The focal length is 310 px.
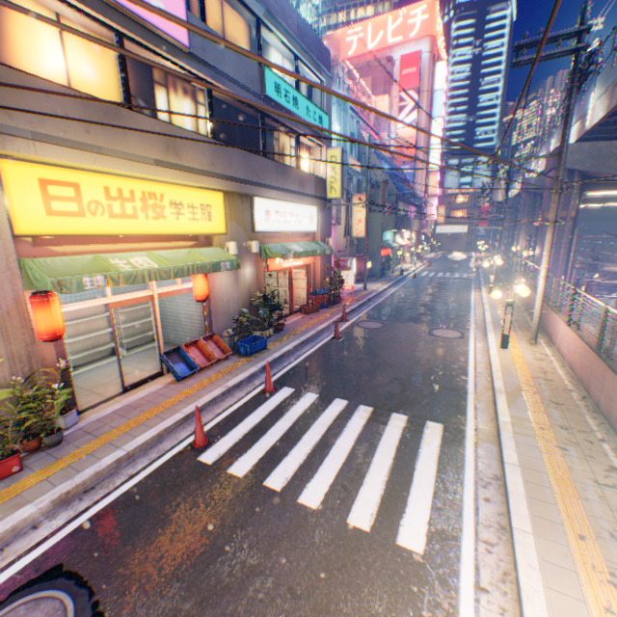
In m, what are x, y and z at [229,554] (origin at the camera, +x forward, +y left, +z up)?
(4.09, 1.04, -3.27)

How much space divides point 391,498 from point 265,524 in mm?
1999

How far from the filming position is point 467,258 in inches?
1905

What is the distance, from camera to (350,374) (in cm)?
928

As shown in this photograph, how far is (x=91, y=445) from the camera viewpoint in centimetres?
596

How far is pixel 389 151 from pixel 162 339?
755cm

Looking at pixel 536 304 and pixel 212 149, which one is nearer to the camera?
pixel 212 149

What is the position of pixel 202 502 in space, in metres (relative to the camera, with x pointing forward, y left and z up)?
(4.90, 1.68, -3.09)

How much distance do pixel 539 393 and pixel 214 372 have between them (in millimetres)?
8576

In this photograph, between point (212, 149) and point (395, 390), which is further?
point (212, 149)

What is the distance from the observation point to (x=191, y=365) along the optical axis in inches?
359

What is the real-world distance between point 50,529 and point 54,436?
197cm

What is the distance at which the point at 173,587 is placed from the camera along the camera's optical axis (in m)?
3.72

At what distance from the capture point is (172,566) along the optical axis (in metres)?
3.96

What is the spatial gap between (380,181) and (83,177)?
16943 mm

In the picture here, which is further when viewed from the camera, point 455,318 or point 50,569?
point 455,318

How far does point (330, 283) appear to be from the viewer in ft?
55.8

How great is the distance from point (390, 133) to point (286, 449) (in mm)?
48099

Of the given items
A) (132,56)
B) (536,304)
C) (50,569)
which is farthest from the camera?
(536,304)

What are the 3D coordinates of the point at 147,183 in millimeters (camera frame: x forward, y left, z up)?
(7770, 4067, 3144)

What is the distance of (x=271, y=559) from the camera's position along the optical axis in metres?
4.02

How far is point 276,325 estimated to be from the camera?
12.8 meters

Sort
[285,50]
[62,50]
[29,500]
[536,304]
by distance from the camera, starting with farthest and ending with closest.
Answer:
[285,50] → [536,304] → [62,50] → [29,500]
